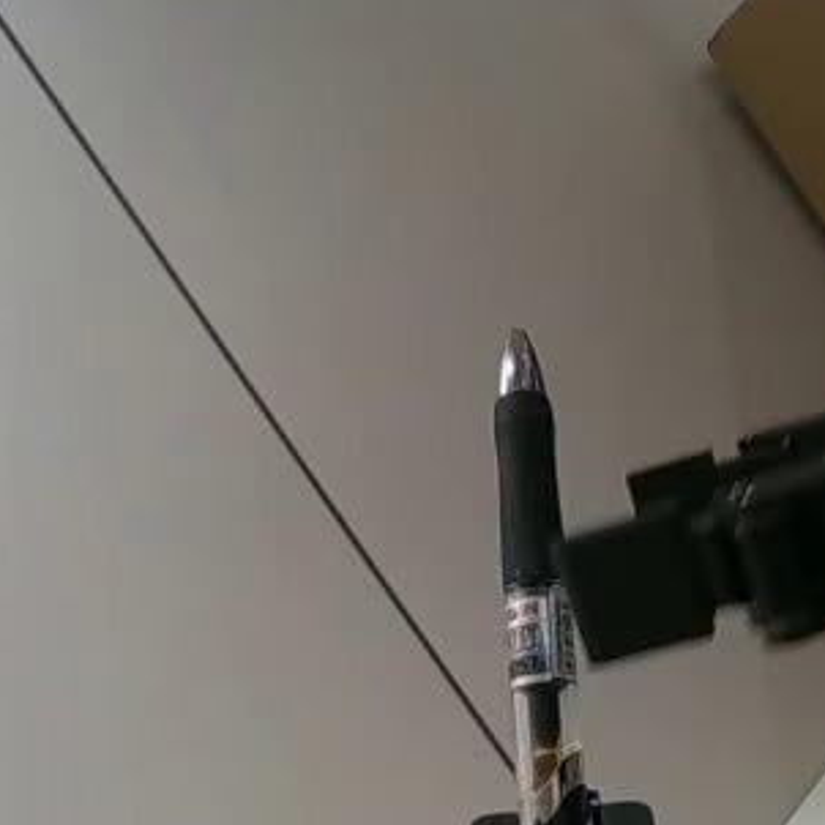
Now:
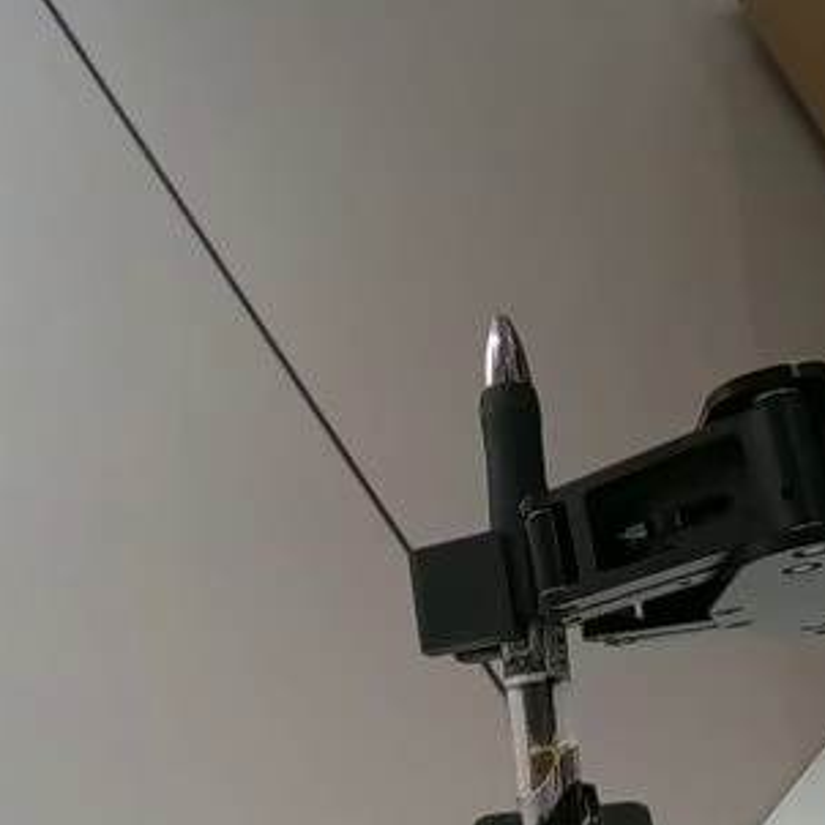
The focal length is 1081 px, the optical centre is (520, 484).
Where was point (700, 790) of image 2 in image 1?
[700, 823]
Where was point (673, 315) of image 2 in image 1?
[659, 362]
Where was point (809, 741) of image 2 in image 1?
[806, 772]
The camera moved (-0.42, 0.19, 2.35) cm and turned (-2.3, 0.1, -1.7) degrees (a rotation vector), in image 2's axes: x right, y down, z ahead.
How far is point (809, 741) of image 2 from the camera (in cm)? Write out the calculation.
Same point in image 1: (806, 772)
Lens distortion: small
Corrected for the turn = (806, 772) rotated by (2.3, -0.1, 1.7) degrees = (793, 734)
Shift in x = 793 - 809 = -16 px
Pixels from centre = 793 - 520 = 273 px
Depth = (focal length × move right - pixels from centre × move ahead) / shift = (1081 × (-0.42) - 273 × 2.35) / (-16) = (-454.02 - 641.55) / (-16) = -1095.57 / (-16) = 68.5 cm
